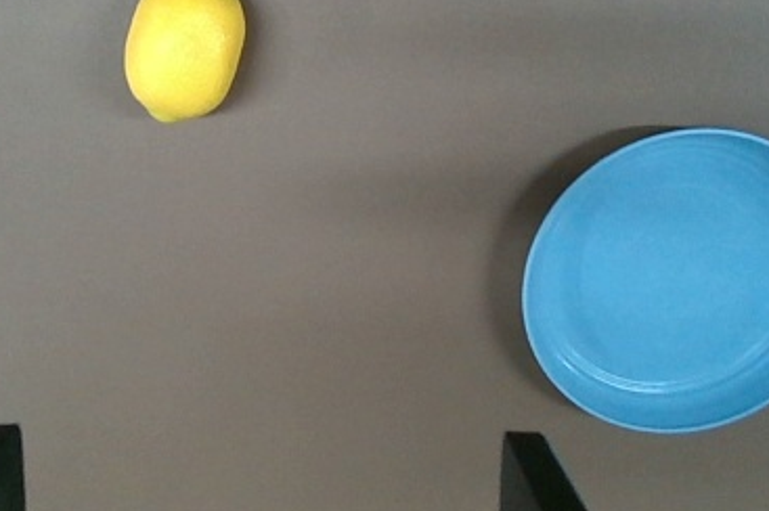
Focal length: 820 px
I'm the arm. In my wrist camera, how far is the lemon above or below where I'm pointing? Up by 11.0 centimetres.
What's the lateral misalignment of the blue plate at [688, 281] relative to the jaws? Right by 24.5 centimetres.
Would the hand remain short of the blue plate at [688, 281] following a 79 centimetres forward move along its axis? No.
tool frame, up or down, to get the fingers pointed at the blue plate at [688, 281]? Down.
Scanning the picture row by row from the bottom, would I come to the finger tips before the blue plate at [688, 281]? Yes.
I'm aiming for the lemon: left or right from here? Left.
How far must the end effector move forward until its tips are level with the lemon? 27.1 centimetres.
